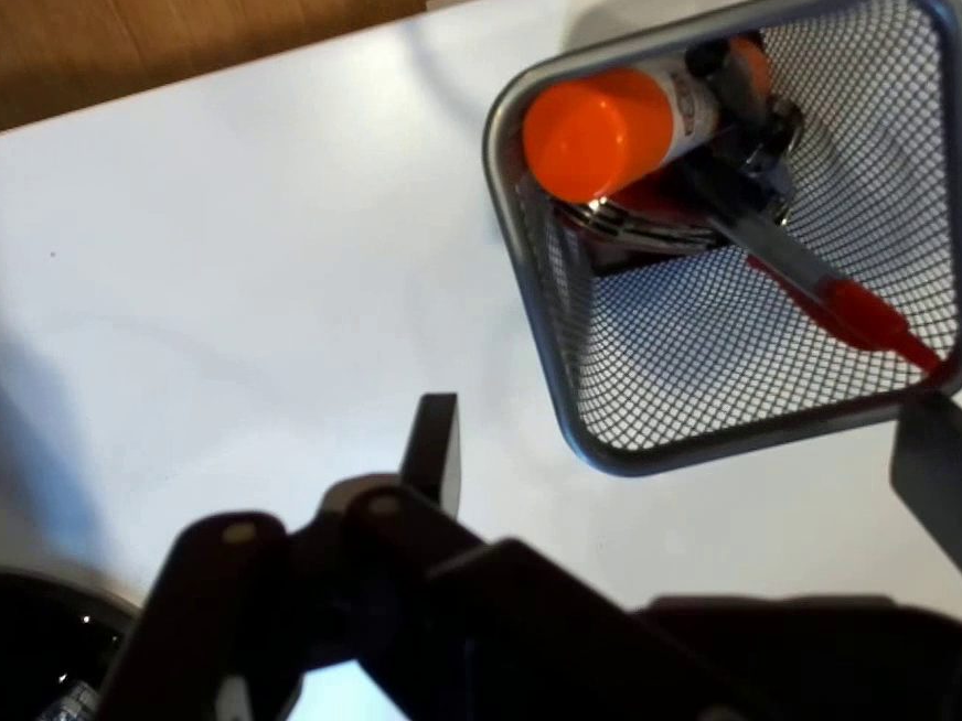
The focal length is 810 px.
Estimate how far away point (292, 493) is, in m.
0.329
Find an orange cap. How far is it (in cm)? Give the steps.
Position in the image: (599, 121)
Edge pixels: (580, 79), (617, 190)
Size in pixels = √((617 − 580)² + (190 − 79)²) = 117 px
Real size ≈ 2.4 cm
Depth = focal length × real size / size in pixels = 810 × 2.4 / 117 = 16.6 cm
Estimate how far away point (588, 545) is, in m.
0.338
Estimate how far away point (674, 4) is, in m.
0.260
